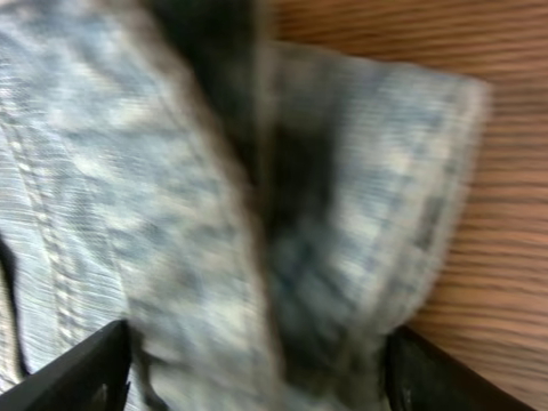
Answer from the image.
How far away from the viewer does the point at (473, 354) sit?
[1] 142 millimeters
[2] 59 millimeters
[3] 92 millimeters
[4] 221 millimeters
3
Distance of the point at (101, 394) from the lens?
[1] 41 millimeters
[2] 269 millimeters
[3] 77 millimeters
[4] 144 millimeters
3
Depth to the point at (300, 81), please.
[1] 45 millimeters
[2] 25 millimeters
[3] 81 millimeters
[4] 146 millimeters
3
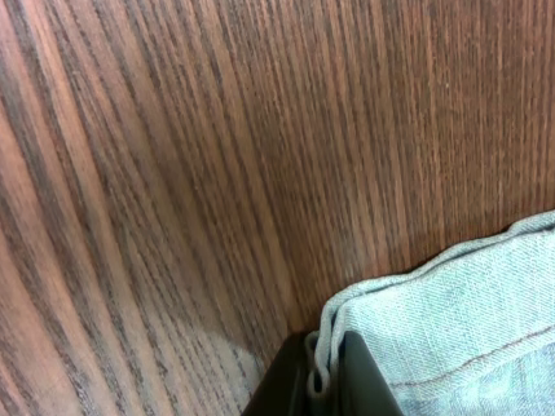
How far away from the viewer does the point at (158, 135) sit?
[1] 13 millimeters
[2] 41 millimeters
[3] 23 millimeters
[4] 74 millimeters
4
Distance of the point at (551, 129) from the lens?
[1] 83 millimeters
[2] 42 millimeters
1
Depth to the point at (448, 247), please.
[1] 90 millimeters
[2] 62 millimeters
1
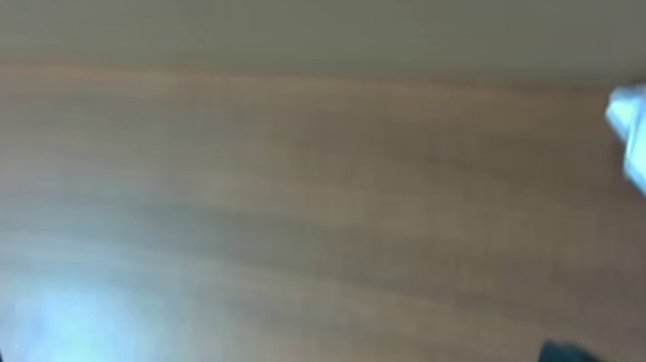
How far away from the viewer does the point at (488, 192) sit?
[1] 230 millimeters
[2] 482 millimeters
2
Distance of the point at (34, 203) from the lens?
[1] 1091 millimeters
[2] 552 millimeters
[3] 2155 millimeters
2
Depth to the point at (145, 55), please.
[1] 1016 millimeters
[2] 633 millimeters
2
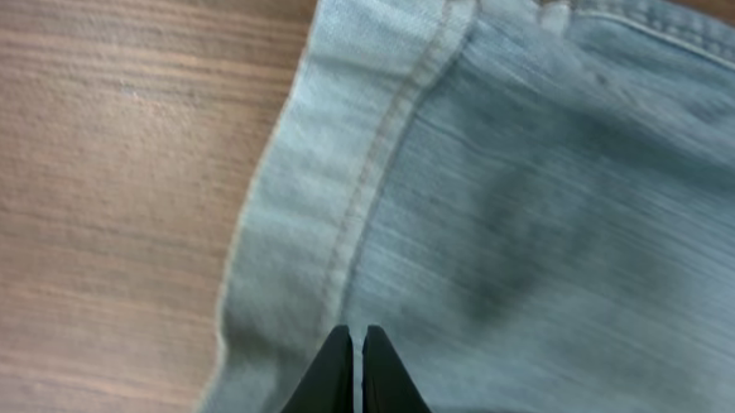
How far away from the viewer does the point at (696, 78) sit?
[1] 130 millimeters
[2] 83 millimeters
1
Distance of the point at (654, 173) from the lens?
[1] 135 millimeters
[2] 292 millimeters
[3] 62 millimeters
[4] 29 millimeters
1
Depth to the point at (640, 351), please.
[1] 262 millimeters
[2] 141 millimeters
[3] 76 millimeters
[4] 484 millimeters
2
